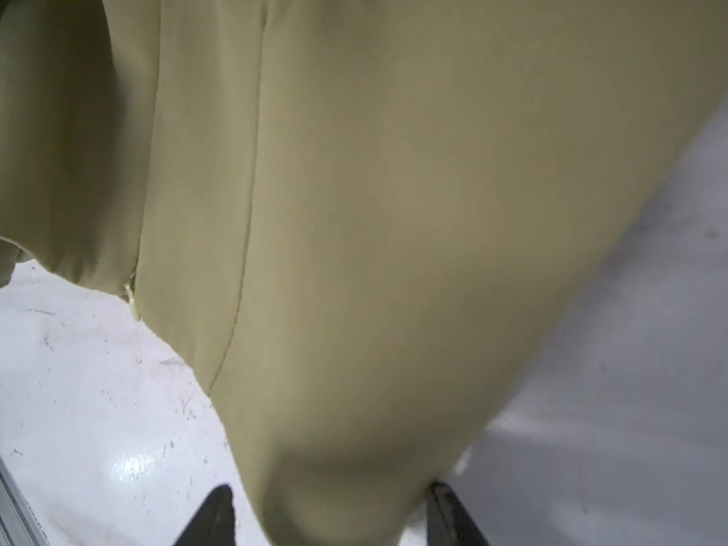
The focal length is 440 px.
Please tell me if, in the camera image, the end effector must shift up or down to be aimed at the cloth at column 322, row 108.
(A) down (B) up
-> (B) up
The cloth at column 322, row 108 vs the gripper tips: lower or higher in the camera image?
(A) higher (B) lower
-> (A) higher
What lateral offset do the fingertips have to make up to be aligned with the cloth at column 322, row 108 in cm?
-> 0.3 centimeters to the left
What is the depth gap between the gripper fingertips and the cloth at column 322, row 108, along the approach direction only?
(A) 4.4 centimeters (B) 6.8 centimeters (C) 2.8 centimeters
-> (C) 2.8 centimeters
